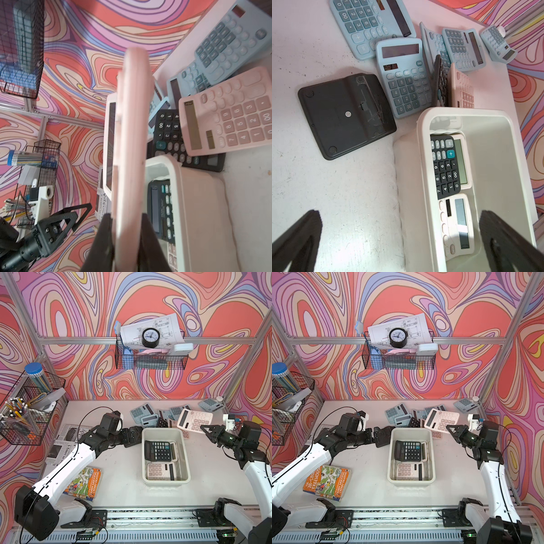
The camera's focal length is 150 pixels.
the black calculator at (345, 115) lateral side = left
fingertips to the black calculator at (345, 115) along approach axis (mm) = 182
